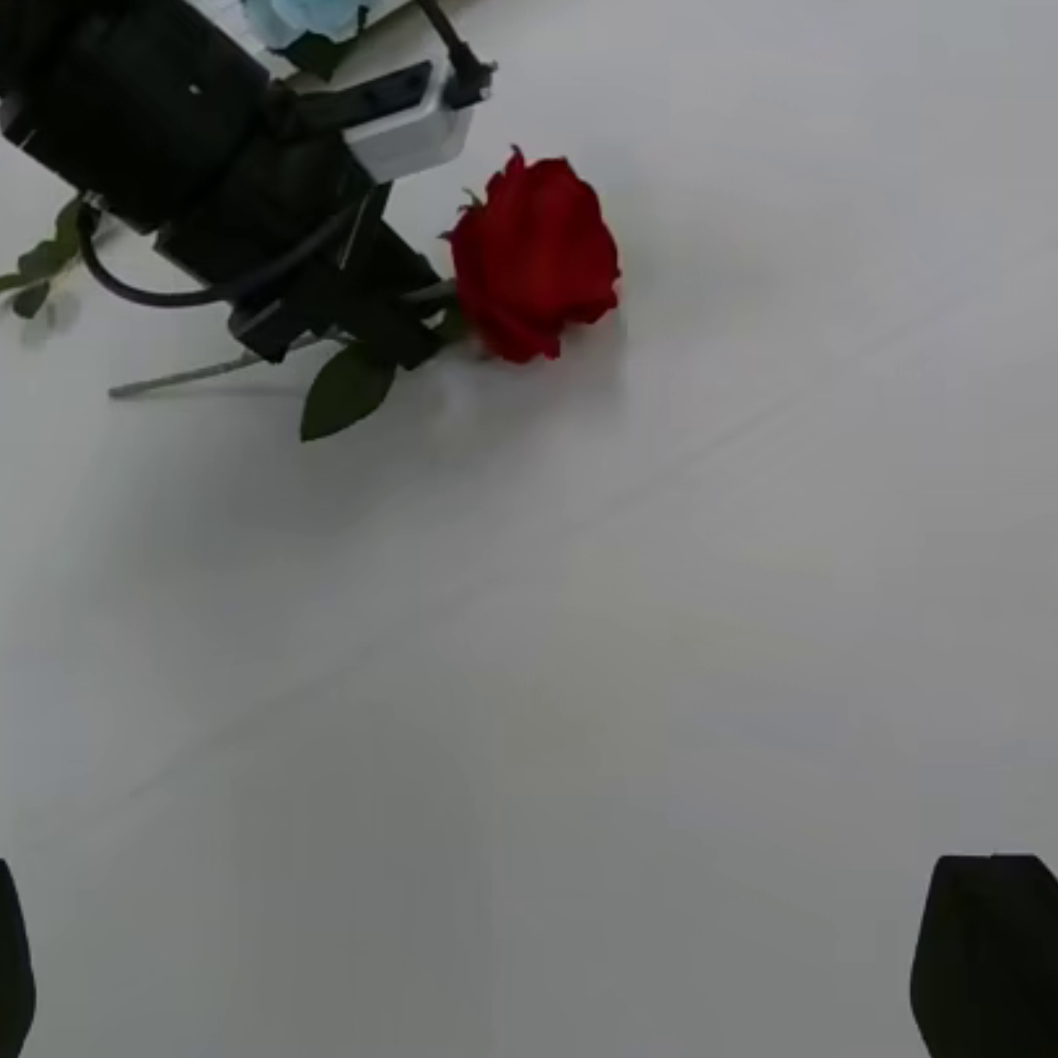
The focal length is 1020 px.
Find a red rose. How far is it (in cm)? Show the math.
Location: (540, 252)
Opposite edges: (465, 314), (597, 201)
Apparent span = √((597 - 465)² + (314 - 201)²) = 174 px
Actual span ≈ 7.4 cm
Depth = focal length × actual span / apparent span = 1020 × 7.4 / 174 = 43.4 cm
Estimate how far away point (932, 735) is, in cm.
31.0
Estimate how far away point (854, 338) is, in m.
0.407
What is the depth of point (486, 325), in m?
0.450
